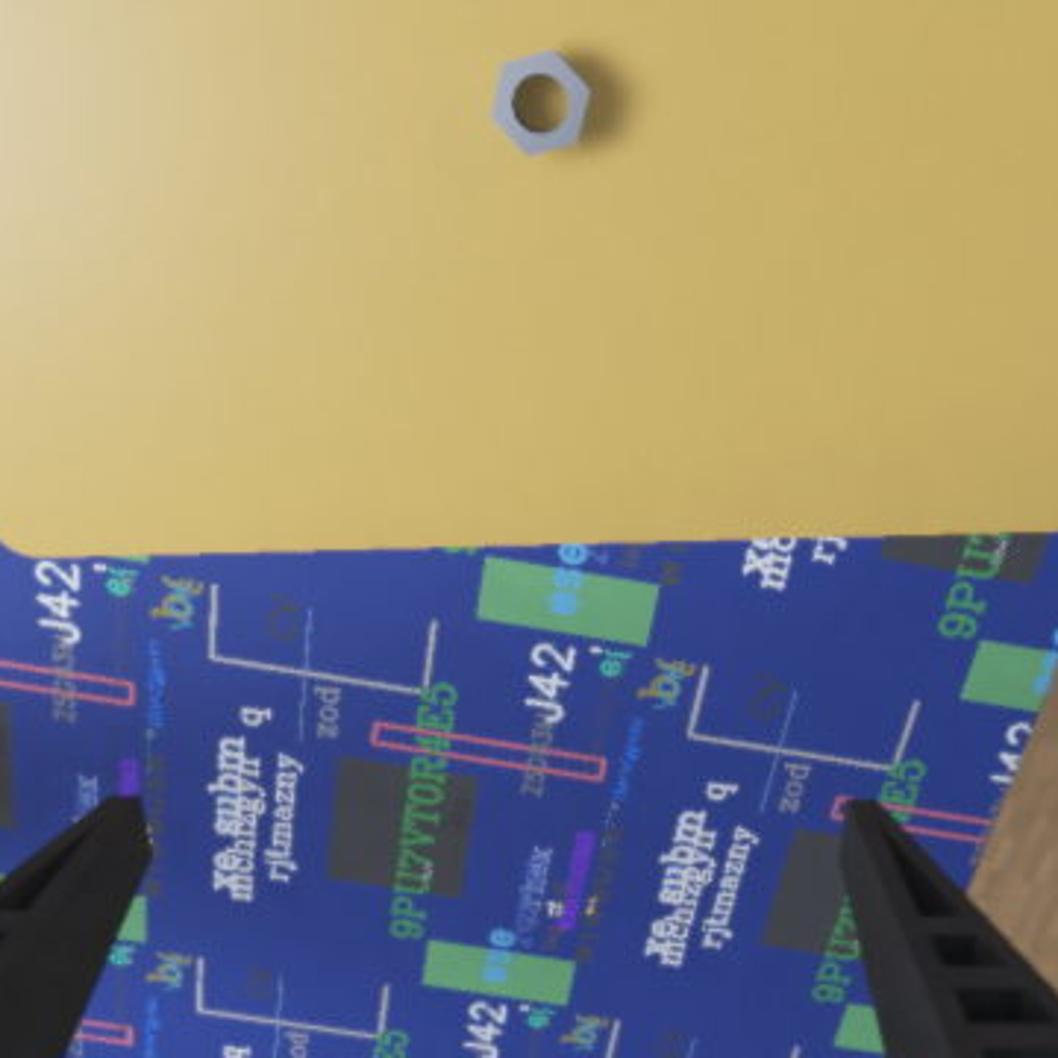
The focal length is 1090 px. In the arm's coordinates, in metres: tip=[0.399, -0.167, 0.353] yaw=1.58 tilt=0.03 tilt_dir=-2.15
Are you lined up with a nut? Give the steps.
Nut: at (509, 101)
Spot straight below the gripper: (585, 306)
Offset right in the picture ≈ -0.020 m
Offset up in the picture ≈ 0.061 m
Picture right, in the arm's axes = (cos(yaw), sin(yaw)) = (cos(1.58), sin(1.58)) = (-0.009, 1.000)
Picture up, in the arm's axes = (-sin(yaw), cos(yaw)) = (-1.000, -0.009)
Move = offset right · picture right + offset up · picture up = -0.020 · (-0.009, 1.000) + 0.061 · (-1.000, -0.009) = (-0.061, -0.021) m
Goal = tip + move = (0.399, -0.167) + (-0.061, -0.021) = (0.338, -0.188) m
Length of the move = √((-0.061)² + (-0.021)²) = 0.065 m
Lined up (within 0.02 m)? 0.065 ≥ 0.02, so no
